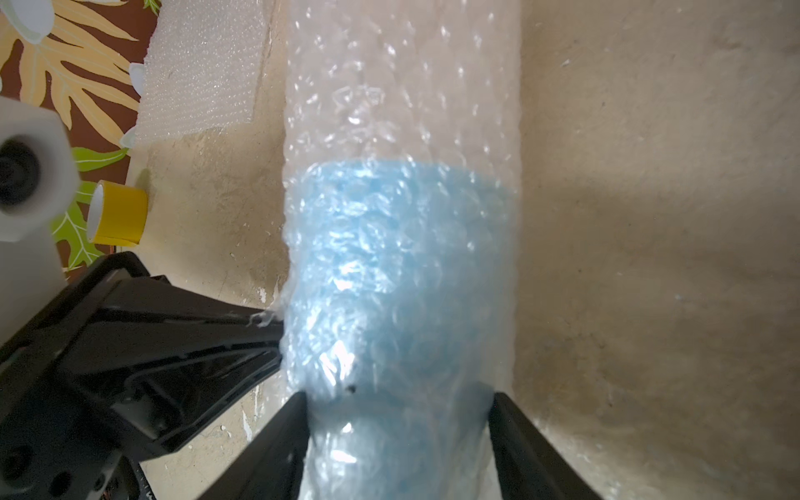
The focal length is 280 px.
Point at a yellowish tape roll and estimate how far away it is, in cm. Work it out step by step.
Position in the image: (118, 207)
Edge pixels: (112, 244), (122, 185)
Size in the image = √((122 − 112)² + (244 − 185)²) = 60 px
Actual size ≈ 8.5 cm
Depth = focal length × actual size ÷ size in the image = 280 × 8.5 ÷ 60 = 39.7 cm
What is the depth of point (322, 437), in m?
0.078
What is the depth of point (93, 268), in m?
0.135
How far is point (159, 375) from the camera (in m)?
0.115
